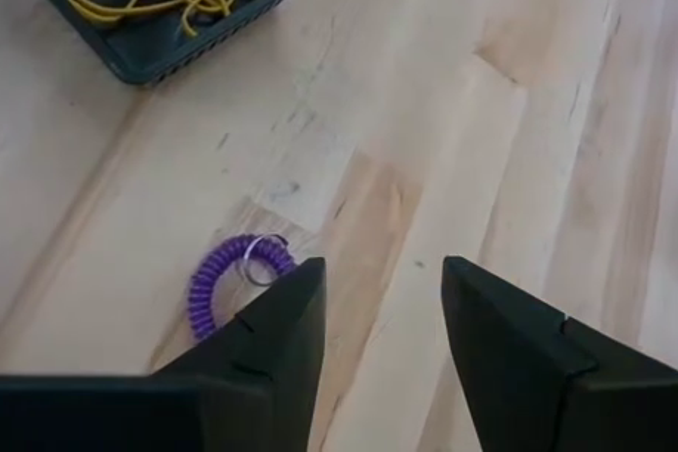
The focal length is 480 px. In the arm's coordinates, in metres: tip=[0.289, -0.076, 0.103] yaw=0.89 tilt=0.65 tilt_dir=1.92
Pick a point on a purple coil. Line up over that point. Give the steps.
Purple coil: pixel (226, 275)
Going straight down, the gripper lands at: (272, 279)
Offset right in the image ≈ -0.020 m
Offset up in the image ≈ 0.001 m
Image right, in the arm's axes = (cos(yaw), sin(yaw)) = (cos(0.89), sin(0.89)) = (0.629, 0.777)
Image up, in the arm's axes = (-sin(yaw), cos(yaw)) = (-0.777, 0.629)
Move = offset right · image right + offset up · image up = -0.020 · (0.629, 0.777) + 0.001 · (-0.777, 0.629) = (-0.013, -0.015) m
New position = tip + move = (0.289, -0.076) + (-0.013, -0.015) = (0.276, -0.091) m
Distance to move = √((-0.013)² + (-0.015)²) = 0.01985 m
Lined up to begin with (within 0.02 m)? 0.01985 < 0.02, so yes
